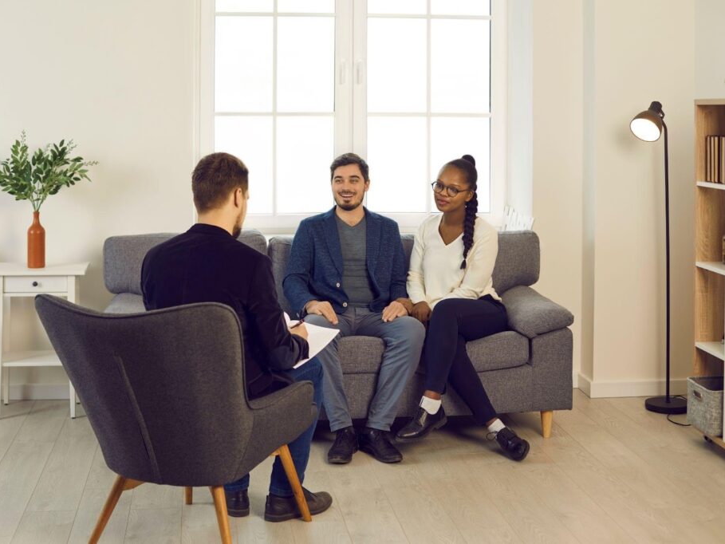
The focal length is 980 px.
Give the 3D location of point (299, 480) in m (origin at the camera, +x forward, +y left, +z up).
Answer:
(3.34, 0.22, -0.71)

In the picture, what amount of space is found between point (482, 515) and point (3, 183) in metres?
2.72

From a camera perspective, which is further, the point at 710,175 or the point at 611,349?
the point at 611,349

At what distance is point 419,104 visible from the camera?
17.3ft

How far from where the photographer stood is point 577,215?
5114 millimetres

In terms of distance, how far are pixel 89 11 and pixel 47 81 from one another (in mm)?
408

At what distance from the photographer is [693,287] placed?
16.5 ft

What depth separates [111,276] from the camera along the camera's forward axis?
15.4 ft

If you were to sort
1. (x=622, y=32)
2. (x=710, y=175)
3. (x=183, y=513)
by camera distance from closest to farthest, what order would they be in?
(x=183, y=513) < (x=710, y=175) < (x=622, y=32)

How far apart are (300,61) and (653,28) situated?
1798mm

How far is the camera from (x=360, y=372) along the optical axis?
4.19 metres

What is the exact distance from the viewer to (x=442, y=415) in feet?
13.5

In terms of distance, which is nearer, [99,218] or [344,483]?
[344,483]

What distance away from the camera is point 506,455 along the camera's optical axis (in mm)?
4052

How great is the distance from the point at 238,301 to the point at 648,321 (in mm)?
2823

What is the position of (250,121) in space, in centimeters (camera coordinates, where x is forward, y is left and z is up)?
(516, 59, 79)

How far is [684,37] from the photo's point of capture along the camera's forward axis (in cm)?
489

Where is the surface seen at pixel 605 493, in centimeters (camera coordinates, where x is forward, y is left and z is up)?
(361, -89, -81)

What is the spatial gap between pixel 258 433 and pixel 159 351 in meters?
0.44

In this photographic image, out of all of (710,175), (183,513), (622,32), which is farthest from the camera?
(622,32)

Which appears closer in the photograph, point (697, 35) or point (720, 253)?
point (720, 253)

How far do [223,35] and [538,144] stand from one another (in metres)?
1.73

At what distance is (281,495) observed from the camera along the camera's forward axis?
3.40 meters
